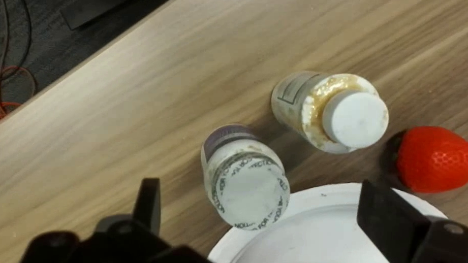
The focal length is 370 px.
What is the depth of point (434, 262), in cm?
9.2
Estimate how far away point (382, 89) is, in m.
0.263
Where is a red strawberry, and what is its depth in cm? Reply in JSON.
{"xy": [438, 159], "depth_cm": 23.2}
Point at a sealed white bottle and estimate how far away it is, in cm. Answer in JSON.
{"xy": [245, 175], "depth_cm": 18.9}
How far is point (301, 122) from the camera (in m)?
0.193
